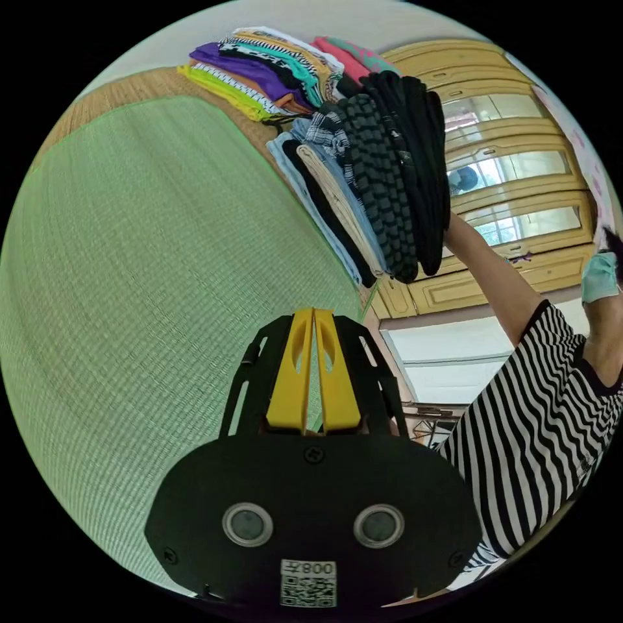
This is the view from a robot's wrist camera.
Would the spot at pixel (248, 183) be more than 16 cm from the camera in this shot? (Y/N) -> Y
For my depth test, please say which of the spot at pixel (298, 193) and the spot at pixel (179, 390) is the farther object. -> the spot at pixel (298, 193)
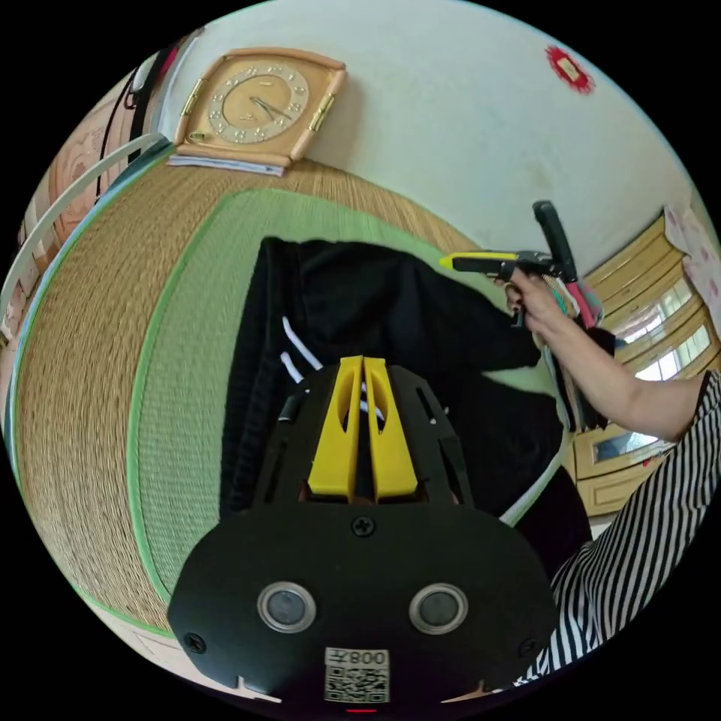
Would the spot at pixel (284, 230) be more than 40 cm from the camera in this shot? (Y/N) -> N
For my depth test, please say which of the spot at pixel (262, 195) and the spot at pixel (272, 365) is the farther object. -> the spot at pixel (262, 195)
